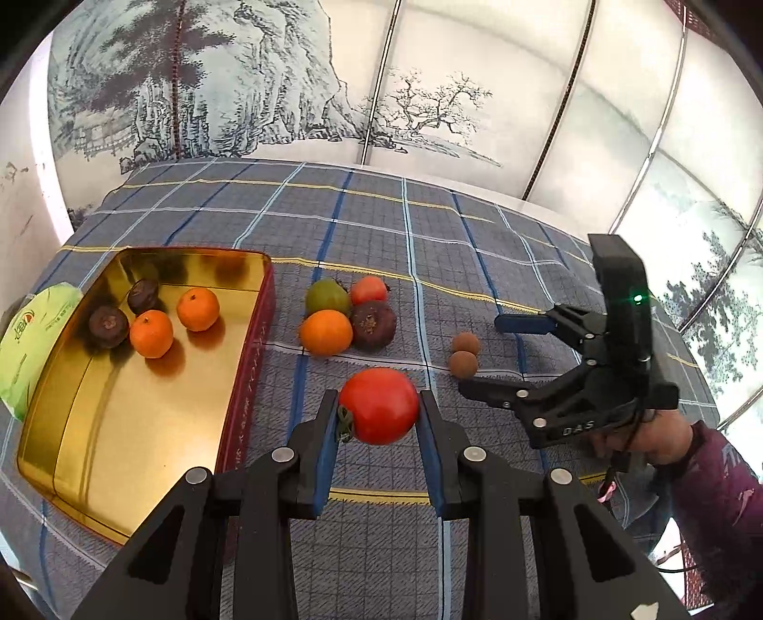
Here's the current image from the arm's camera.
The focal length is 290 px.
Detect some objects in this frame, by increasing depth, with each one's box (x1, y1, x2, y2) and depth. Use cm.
- orange fruit: [129, 310, 174, 359], 17.8 cm
- orange fruit: [176, 288, 220, 332], 20.6 cm
- orange fruit: [299, 309, 353, 357], 21.6 cm
- small brown ball: [350, 300, 397, 352], 23.7 cm
- green lime: [305, 279, 351, 316], 24.1 cm
- small brown ball: [452, 332, 481, 356], 25.2 cm

